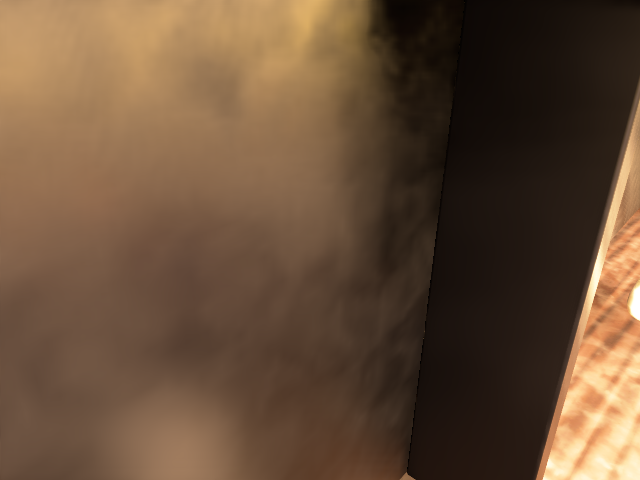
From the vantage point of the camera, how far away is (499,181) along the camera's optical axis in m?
0.534

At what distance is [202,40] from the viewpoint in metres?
0.298

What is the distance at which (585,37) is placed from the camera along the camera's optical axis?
0.443 m

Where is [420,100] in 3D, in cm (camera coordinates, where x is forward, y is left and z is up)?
(49.6, -9.6, 13.3)

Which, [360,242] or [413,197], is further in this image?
[413,197]

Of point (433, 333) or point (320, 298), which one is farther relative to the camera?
point (433, 333)

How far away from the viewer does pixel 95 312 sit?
0.297 metres

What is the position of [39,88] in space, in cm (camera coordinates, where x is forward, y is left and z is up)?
(24.0, 12.9, 7.0)

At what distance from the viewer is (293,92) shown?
365mm

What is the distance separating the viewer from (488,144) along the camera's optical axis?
1.737 ft

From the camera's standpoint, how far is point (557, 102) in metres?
0.474

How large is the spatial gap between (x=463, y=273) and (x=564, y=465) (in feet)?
1.364

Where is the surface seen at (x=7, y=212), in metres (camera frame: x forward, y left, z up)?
(0.246, 0.147, 0.013)

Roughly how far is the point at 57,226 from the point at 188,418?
0.604ft

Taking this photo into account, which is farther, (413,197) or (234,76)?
(413,197)

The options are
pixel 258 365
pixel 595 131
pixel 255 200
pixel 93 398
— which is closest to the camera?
pixel 93 398

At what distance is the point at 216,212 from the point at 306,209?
91mm

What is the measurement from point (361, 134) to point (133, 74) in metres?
0.214

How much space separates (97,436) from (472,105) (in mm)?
440

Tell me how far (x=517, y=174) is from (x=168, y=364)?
14.71 inches

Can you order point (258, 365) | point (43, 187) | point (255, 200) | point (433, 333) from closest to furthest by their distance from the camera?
1. point (43, 187)
2. point (255, 200)
3. point (258, 365)
4. point (433, 333)

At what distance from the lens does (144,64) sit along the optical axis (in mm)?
276

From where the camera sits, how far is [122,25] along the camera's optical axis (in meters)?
0.261
